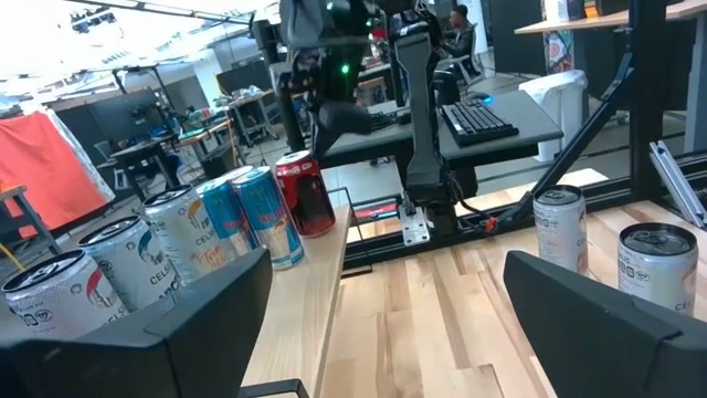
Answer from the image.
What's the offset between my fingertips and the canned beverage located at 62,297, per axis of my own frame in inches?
left by 9.0 inches; down by 3.9 inches; forward by 4.9 inches
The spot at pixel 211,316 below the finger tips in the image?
yes
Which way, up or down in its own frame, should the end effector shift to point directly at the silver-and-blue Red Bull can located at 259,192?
down
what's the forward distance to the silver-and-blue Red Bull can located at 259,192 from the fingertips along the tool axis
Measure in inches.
13.2 inches
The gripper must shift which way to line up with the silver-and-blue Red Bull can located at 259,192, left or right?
left
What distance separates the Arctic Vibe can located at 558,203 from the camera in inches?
16.7 inches
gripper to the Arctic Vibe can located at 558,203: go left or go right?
right
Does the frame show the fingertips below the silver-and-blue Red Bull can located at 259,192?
yes
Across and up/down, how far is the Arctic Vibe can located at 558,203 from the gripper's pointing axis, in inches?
right by 9.0 inches; down by 3.6 inches
